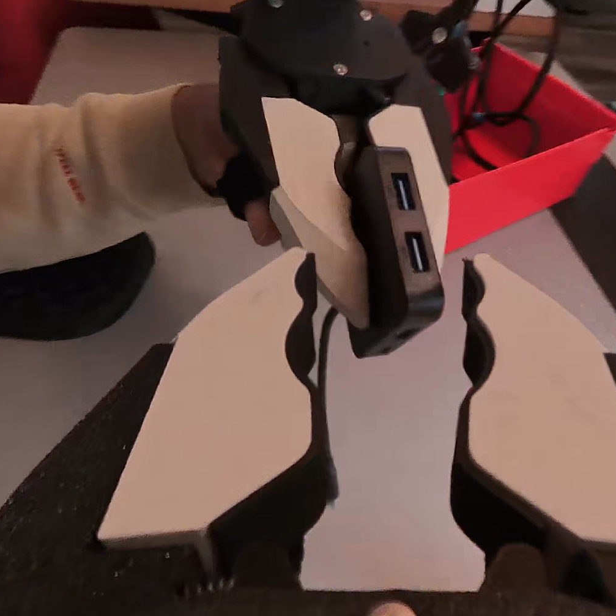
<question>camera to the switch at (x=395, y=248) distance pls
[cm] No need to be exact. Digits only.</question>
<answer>14</answer>
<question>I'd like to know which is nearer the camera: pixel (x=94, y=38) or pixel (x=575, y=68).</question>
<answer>pixel (x=94, y=38)</answer>
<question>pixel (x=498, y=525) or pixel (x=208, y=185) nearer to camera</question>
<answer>pixel (x=498, y=525)</answer>
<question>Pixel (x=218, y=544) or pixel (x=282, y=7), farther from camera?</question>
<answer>pixel (x=282, y=7)</answer>
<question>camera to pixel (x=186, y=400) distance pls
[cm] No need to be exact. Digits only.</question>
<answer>9</answer>
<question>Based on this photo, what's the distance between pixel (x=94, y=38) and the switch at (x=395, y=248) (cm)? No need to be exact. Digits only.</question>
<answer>74</answer>
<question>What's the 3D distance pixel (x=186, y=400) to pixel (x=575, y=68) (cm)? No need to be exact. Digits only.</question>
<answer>309</answer>
